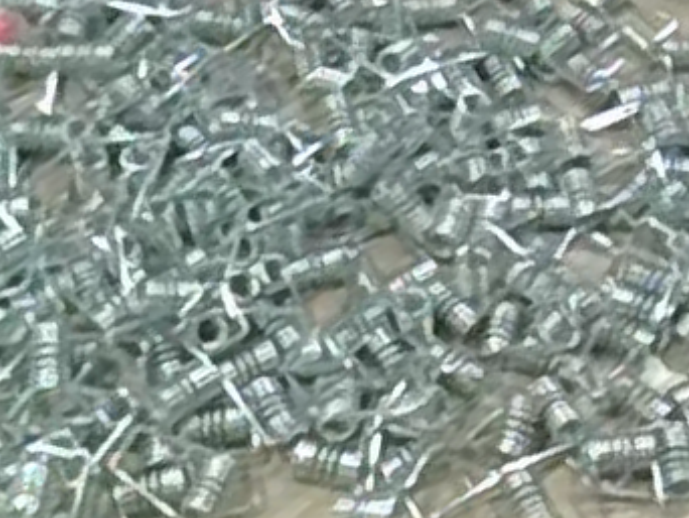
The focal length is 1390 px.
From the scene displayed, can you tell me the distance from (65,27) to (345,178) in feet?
0.273

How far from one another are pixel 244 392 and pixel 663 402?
83 millimetres

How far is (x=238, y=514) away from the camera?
27.1 centimetres

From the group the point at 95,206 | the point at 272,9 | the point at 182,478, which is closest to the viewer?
the point at 182,478

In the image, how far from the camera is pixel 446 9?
333mm

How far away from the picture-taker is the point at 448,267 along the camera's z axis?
29.1 cm

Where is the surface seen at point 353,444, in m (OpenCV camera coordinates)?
(0.002, 0.036, 0.272)

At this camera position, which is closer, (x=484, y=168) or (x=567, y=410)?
(x=567, y=410)

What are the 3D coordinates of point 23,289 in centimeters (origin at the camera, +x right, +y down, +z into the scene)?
(-6.6, 0.6, 29.1)

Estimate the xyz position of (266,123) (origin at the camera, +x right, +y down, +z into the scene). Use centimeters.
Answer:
(-1.7, -3.0, 31.0)

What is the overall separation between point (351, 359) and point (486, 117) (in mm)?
69

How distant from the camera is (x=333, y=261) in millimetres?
296

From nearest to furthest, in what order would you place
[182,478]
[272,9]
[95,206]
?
[182,478] → [95,206] → [272,9]

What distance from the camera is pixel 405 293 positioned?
0.288 m

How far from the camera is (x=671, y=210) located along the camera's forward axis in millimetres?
295

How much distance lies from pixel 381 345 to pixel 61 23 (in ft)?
0.383

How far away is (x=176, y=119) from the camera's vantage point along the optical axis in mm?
313

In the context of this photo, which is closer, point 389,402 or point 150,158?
point 389,402

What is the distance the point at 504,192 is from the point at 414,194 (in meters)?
0.020

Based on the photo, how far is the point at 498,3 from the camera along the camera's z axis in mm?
335

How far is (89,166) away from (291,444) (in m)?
0.078

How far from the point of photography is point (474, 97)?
31.4cm

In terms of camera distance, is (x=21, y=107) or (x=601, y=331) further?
(x=21, y=107)
